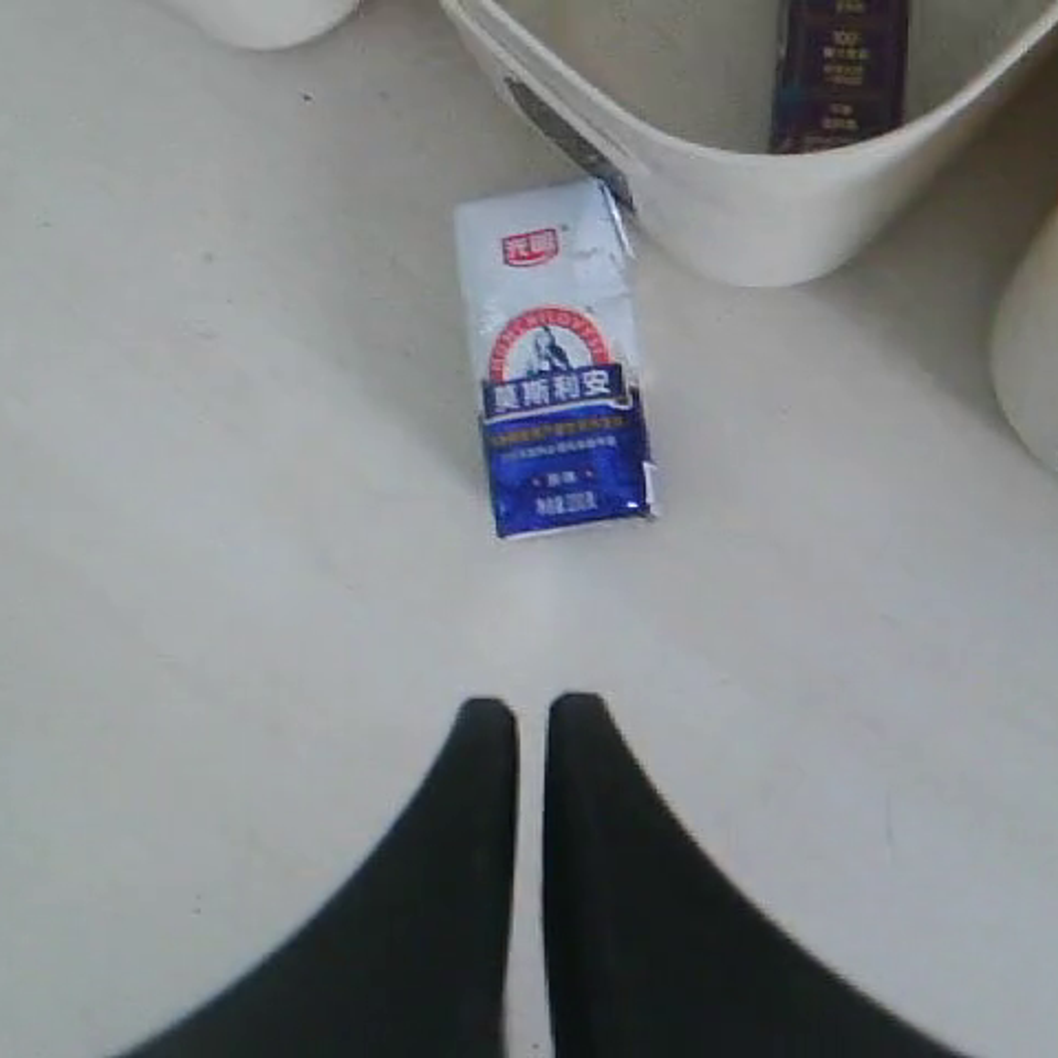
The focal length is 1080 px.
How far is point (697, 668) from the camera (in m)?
0.347
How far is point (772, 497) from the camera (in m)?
0.347
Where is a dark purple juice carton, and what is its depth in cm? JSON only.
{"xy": [843, 65], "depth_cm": 31.9}
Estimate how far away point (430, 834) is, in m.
0.086
